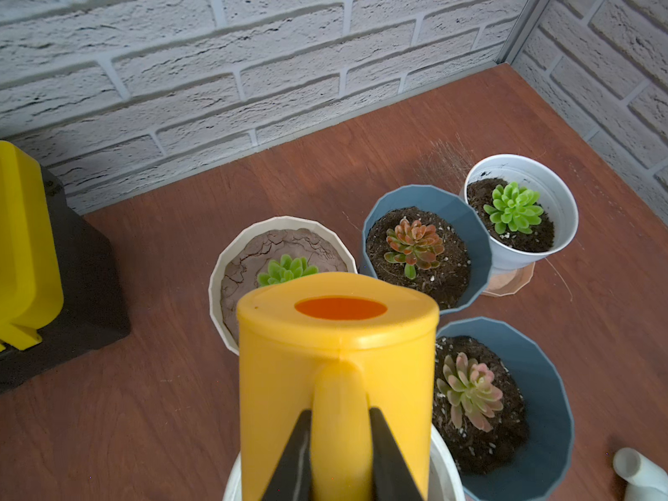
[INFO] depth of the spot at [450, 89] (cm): 55.4
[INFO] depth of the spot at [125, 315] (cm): 35.2
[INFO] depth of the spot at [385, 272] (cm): 30.9
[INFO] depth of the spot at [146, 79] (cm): 34.9
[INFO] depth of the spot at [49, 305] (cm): 22.9
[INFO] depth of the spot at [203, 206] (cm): 43.0
